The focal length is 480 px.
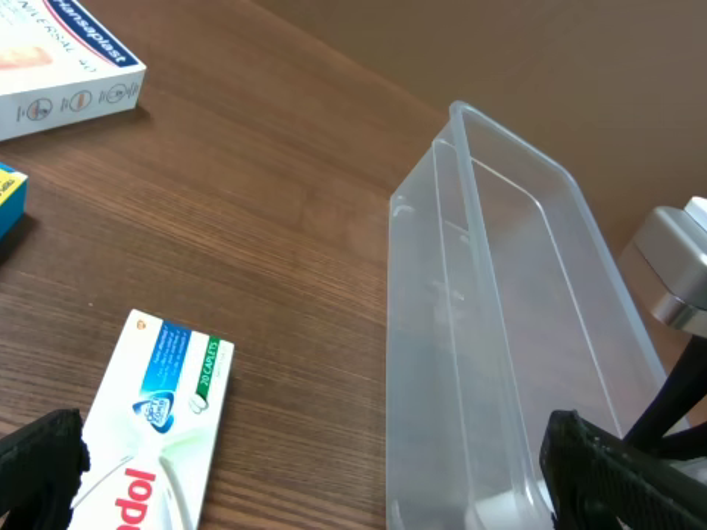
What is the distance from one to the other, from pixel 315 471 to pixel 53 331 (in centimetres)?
14.1

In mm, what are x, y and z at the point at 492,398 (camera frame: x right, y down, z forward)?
(58, 56, 205)

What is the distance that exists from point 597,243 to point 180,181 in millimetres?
299

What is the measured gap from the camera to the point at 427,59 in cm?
57.7

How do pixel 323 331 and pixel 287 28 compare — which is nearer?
pixel 323 331

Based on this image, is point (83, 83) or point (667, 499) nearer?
point (667, 499)

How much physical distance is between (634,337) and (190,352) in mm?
267

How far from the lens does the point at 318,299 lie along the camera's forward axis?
1.017ft

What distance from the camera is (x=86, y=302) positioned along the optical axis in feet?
0.725

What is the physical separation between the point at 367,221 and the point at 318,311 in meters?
0.114

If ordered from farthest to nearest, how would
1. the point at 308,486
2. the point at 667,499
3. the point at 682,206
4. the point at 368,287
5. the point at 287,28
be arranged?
the point at 682,206 → the point at 287,28 → the point at 368,287 → the point at 308,486 → the point at 667,499

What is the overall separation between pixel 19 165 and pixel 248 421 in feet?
0.602

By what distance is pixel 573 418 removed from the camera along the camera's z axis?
9.0 cm

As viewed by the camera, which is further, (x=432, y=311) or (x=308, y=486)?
(x=432, y=311)

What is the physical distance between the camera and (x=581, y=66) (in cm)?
58.3

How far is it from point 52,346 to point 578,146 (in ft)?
2.187

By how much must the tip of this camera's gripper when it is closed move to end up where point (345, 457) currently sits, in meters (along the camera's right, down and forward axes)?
(0.004, 0.068, 0.157)

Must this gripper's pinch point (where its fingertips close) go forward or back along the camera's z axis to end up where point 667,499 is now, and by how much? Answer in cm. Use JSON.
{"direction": "back", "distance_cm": 2.9}

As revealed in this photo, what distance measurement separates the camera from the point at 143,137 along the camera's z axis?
1.008 ft

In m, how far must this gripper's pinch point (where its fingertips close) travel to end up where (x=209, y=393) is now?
0.125

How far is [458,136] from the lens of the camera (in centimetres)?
33.3

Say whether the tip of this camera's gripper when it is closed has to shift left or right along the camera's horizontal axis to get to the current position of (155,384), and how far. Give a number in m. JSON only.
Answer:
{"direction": "left", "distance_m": 0.075}

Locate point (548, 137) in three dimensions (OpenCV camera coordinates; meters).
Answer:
(0.259, -0.170, 0.658)

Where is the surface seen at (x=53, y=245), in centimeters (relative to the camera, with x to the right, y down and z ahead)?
(-15.1, -1.0, 22.9)

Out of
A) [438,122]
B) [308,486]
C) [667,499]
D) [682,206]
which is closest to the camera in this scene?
[667,499]

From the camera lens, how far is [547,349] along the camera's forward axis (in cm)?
34.5

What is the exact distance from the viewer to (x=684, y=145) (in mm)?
663
